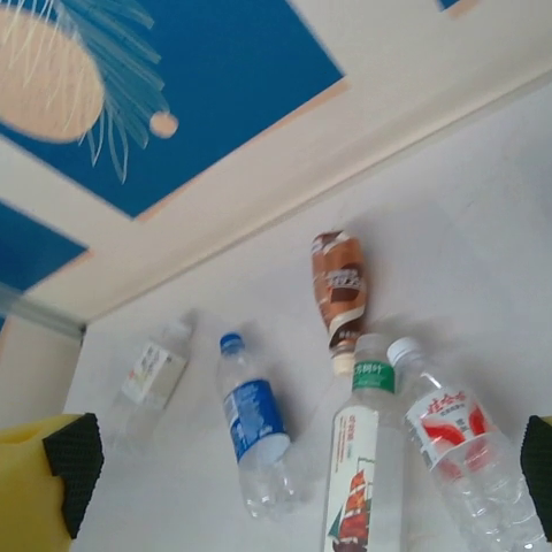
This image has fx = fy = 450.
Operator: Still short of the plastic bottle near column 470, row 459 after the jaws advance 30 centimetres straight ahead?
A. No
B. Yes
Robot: A
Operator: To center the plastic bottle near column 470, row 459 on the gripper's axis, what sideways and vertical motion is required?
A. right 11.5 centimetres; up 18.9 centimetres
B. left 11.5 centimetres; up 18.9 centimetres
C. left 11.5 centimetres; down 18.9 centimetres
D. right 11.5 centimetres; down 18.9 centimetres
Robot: D
